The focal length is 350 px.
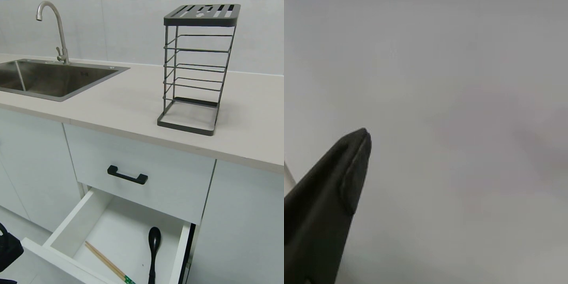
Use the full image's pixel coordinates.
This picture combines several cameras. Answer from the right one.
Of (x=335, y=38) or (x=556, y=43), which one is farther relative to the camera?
(x=335, y=38)

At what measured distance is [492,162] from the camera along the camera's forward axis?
27.0cm

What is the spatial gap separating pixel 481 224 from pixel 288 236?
0.848 feet

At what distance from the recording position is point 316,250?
8.7 cm

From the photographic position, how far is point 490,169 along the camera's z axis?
0.276 m

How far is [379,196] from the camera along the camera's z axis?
1.246 ft

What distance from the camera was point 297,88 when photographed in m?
0.333

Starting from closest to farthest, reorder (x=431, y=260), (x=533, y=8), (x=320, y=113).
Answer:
(x=533, y=8), (x=320, y=113), (x=431, y=260)

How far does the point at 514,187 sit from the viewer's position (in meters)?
0.274

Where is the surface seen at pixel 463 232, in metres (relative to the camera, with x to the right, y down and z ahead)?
(0.038, 0.091, 0.347)

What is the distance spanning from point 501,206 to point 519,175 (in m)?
0.044

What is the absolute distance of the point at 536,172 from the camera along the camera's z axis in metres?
0.254

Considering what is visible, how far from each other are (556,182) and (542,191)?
0.016 metres

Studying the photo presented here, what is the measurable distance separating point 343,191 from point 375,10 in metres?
0.171

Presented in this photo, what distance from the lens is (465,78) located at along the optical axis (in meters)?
0.237

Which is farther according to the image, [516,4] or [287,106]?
[287,106]

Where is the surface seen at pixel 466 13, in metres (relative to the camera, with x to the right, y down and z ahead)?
(0.025, -0.077, 0.209)
